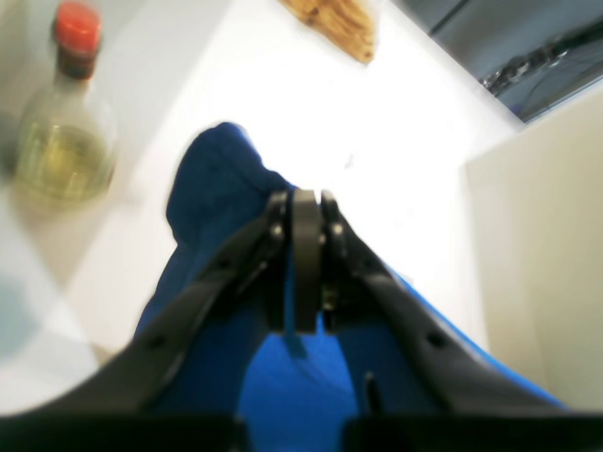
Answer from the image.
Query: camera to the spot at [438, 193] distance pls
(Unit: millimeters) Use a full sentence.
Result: In camera coordinates, the spot at [438, 193] has a depth of 851mm.
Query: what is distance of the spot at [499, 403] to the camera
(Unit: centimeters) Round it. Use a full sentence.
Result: In camera coordinates, the spot at [499, 403] has a depth of 5cm.
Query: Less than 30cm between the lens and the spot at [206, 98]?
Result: no
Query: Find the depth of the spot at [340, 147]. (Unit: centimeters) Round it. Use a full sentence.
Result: In this image, the depth of the spot at [340, 147] is roughly 73cm.
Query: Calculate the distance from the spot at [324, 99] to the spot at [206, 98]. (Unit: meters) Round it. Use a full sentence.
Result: Measured point to point, the spot at [324, 99] and the spot at [206, 98] are 0.28m apart.
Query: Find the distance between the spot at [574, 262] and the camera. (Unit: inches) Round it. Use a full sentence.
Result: The spot at [574, 262] appears at a camera distance of 28in.
